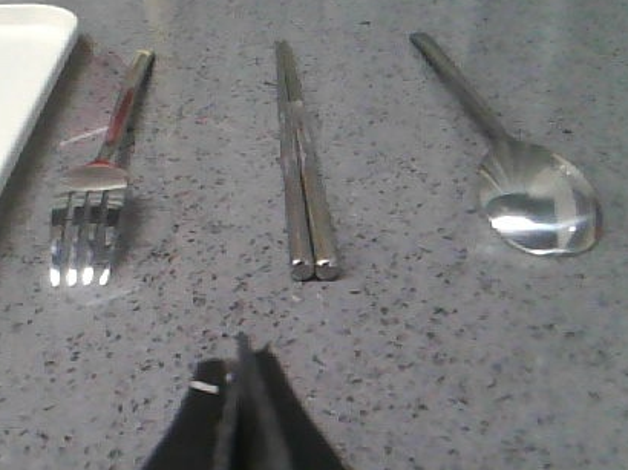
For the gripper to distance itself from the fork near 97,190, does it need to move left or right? Right
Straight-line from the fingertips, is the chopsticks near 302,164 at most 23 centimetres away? Yes
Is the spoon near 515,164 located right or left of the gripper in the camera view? Right
